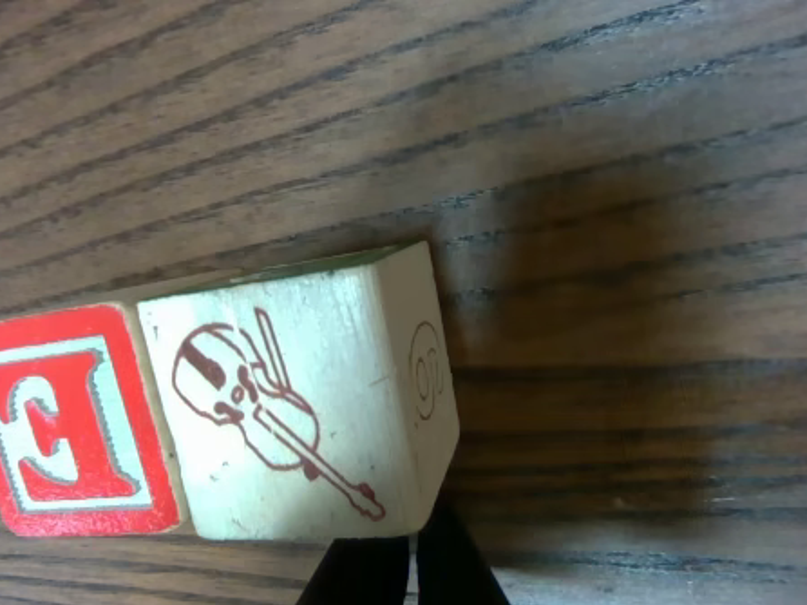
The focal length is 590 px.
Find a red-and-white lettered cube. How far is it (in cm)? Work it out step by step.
Position in the image: (73, 442)
Opposite edges: (36, 315), (96, 534)
Size in pixels = √((96 − 36)² + (534 − 315)²) = 227 px
True size ≈ 2.9 cm
Depth = focal length × true size / size in pixels = 590 × 2.9 / 227 = 7.5 cm
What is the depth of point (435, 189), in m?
0.09
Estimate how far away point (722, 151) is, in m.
0.07
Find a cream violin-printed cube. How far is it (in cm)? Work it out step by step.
Position in the image: (299, 359)
Opposite edges: (281, 269), (330, 536)
Size in pixels = √((330 − 281)² + (536 − 269)²) = 271 px
True size ≈ 3.1 cm
Depth = focal length × true size / size in pixels = 590 × 3.1 / 271 = 6.7 cm
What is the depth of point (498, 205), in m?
0.08
